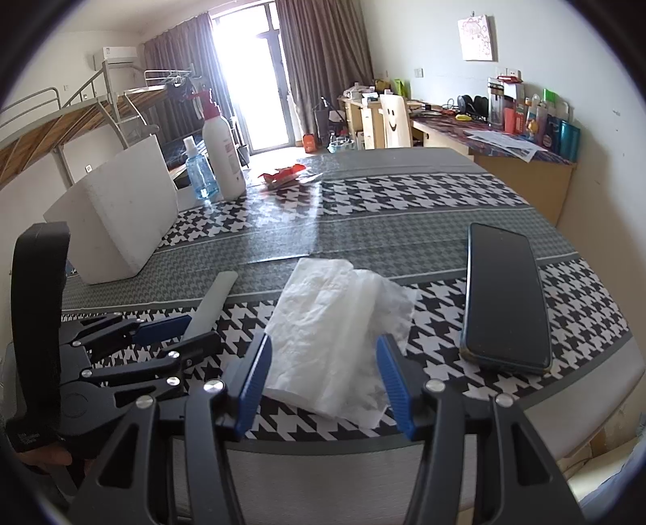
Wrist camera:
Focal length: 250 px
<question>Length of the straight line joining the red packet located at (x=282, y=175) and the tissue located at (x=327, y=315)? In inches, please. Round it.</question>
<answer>11</answer>
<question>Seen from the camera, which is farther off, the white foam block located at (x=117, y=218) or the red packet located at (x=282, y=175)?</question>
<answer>red packet</answer>
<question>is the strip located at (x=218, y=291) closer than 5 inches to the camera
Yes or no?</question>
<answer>no</answer>
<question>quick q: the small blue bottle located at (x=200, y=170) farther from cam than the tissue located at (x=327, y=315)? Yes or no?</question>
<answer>yes</answer>
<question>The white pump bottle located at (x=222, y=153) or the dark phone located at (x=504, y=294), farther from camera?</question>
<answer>white pump bottle</answer>
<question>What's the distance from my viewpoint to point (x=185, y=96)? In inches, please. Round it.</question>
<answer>78</answer>
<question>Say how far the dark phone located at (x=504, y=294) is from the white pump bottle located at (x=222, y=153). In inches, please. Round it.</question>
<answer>16</answer>
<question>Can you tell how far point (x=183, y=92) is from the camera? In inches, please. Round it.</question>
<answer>76</answer>
